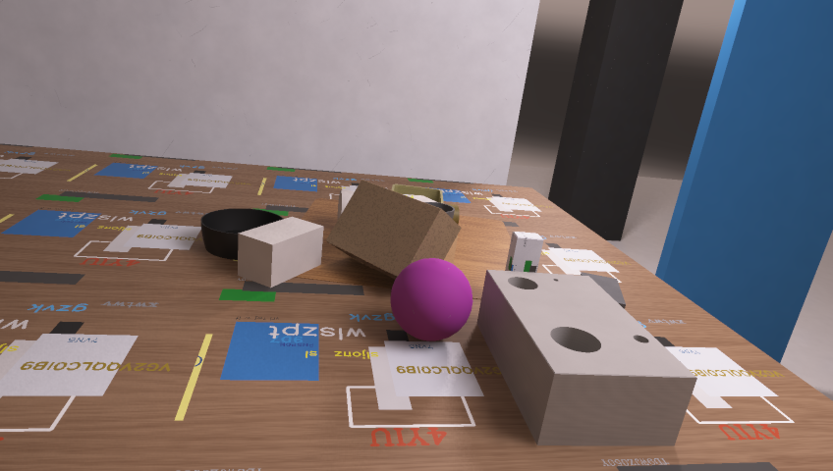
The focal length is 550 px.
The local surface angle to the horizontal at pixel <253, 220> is 82 degrees.
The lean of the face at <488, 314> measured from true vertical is 0 degrees.
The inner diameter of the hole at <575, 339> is 3.3 cm.
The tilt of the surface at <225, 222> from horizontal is 81 degrees.
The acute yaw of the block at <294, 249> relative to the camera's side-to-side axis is 63 degrees.
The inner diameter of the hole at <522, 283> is 2.4 cm.
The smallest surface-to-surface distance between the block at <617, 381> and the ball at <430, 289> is 1.6 cm.
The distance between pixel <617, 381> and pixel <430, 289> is 14.1 cm.
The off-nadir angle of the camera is 71 degrees.
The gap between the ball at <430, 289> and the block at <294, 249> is 11.5 cm.
